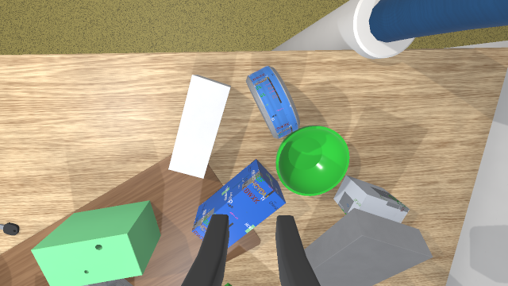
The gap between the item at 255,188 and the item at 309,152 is 10 mm.
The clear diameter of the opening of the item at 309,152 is 95 mm.
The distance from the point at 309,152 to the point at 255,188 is 107 mm.
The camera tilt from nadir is 17°.
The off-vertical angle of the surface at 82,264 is 90°.
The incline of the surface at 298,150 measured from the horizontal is 0°.
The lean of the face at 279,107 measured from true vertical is 90°.
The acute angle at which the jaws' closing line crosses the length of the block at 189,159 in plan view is 73°.
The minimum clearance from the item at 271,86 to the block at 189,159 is 20 mm.
